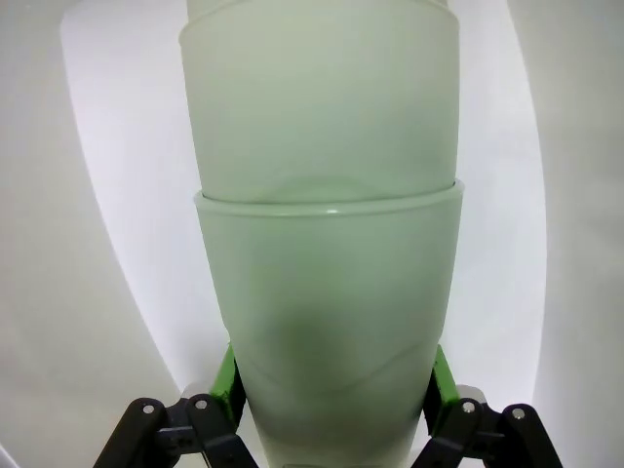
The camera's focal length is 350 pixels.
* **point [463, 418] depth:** 3.3 inches
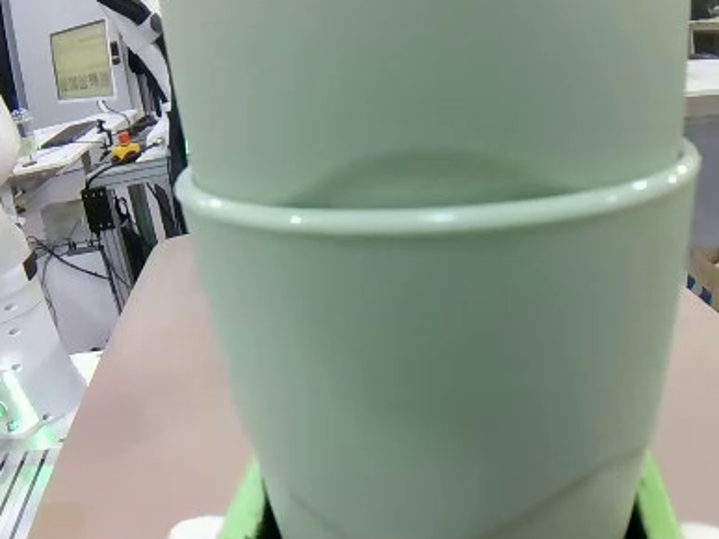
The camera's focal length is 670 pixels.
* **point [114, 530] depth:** 16.7 inches
